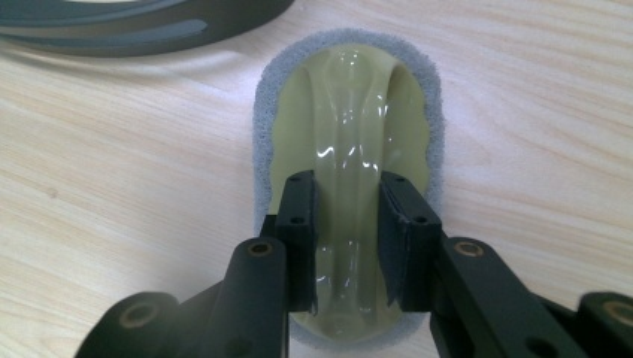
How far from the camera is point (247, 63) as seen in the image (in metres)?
0.158

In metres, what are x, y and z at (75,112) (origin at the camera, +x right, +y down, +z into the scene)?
(-0.126, -0.035, 0.169)

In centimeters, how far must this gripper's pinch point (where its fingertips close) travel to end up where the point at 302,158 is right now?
1.9

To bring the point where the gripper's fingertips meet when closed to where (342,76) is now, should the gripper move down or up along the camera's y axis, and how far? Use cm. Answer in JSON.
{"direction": "up", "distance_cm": 3.7}

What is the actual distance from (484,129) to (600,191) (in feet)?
0.197

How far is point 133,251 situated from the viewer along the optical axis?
0.562 ft

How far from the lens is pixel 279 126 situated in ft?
0.389

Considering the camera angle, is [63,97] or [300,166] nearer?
[300,166]

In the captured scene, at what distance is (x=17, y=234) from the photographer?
6.98 inches

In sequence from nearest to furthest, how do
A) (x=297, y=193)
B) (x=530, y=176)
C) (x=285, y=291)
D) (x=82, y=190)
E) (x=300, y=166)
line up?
(x=285, y=291), (x=297, y=193), (x=300, y=166), (x=530, y=176), (x=82, y=190)

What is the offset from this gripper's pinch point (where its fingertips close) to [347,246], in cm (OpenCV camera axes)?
(0.0, 1.4, -1.7)

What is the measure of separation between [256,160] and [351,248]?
62mm

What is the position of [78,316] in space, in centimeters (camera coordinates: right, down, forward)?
(-13.1, 7.6, 17.8)

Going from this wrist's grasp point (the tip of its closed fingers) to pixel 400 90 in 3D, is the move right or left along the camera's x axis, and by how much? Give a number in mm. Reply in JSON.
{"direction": "right", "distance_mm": 20}

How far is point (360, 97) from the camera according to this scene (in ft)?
0.315

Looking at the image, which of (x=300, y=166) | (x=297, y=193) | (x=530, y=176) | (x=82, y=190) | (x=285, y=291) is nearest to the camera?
(x=285, y=291)

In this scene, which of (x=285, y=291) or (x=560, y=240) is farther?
(x=560, y=240)

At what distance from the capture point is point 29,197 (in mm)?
175

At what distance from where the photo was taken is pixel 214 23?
0.461ft

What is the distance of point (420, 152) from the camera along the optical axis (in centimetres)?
11.6

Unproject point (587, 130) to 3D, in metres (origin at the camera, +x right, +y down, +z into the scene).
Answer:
(0.124, -0.022, 0.147)

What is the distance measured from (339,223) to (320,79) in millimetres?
44

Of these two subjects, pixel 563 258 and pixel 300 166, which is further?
pixel 563 258

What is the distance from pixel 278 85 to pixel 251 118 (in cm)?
4.0

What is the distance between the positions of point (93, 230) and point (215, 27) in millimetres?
124

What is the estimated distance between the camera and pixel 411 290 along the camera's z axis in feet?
0.260
